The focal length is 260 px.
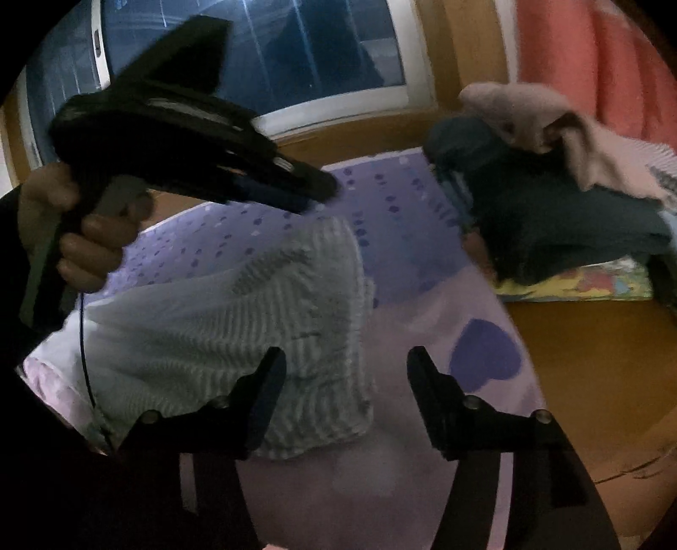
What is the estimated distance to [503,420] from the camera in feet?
0.201

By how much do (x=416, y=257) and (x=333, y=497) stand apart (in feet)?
0.632

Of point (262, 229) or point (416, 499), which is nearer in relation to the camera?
point (416, 499)

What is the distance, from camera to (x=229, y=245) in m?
0.325

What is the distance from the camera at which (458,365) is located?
0.143 metres

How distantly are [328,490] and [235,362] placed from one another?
0.329ft

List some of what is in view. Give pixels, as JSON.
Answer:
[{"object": "striped garment", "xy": [237, 313]}]

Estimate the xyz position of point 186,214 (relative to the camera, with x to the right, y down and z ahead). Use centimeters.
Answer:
(-32.4, -14.9, 46.3)

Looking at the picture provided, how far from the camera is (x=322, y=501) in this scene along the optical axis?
3.96 inches

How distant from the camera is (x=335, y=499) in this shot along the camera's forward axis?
10.1cm

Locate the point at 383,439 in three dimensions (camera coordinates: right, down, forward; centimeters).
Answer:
(2.3, 8.3, 12.2)

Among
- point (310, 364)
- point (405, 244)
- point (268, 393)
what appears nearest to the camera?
point (268, 393)

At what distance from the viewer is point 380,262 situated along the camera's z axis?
22.6 centimetres

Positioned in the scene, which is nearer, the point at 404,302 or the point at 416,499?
the point at 416,499

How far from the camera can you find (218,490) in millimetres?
50

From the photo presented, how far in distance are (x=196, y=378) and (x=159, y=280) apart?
0.239 m

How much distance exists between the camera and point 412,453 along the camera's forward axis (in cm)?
11.2

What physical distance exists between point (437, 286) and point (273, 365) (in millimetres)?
141
